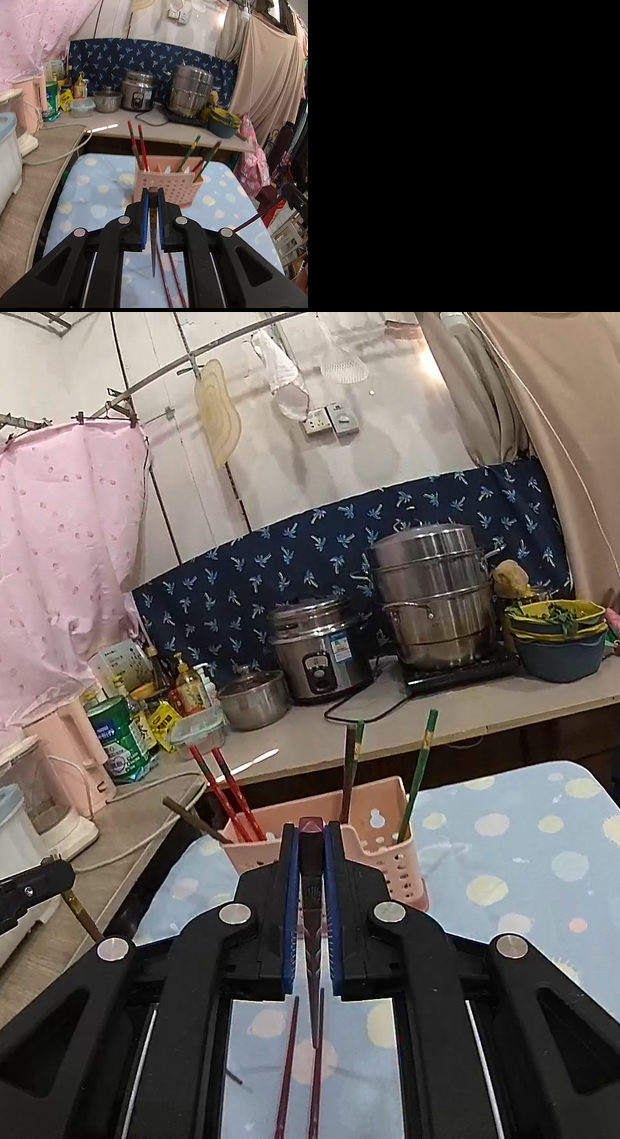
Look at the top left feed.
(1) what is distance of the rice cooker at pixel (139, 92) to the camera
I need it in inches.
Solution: approx. 33.5 in
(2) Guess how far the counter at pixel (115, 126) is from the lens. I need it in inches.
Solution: approx. 28.5 in
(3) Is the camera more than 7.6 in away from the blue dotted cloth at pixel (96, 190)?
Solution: yes
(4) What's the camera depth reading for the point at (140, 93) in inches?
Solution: approx. 33.6 in
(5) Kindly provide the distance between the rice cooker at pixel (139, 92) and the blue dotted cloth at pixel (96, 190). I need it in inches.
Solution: approx. 26.1 in
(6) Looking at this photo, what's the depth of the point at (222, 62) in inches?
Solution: approx. 38.7 in
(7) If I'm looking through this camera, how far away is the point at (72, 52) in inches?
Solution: approx. 32.6 in
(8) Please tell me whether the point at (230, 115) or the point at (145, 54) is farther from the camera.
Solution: the point at (145, 54)
